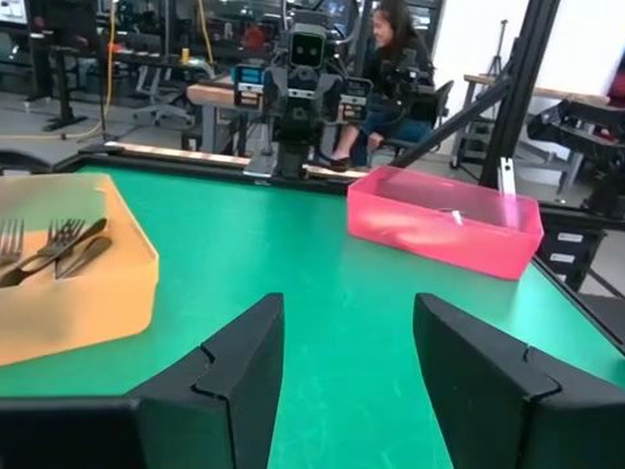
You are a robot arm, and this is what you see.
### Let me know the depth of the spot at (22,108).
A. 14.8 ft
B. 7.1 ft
A. 14.8 ft

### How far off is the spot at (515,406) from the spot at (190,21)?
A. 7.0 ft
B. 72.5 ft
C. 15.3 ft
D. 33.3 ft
C. 15.3 ft

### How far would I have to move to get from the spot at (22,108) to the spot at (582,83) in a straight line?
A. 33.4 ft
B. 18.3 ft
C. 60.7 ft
B. 18.3 ft

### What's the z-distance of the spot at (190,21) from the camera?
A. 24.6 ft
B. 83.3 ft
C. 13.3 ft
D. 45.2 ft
C. 13.3 ft

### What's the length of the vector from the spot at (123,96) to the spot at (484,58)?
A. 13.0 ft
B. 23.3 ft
A. 13.0 ft

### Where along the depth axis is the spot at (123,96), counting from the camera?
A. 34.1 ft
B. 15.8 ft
B. 15.8 ft

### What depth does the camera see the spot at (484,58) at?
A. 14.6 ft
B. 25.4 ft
A. 14.6 ft

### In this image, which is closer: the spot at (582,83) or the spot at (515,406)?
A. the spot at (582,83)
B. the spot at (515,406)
B. the spot at (515,406)

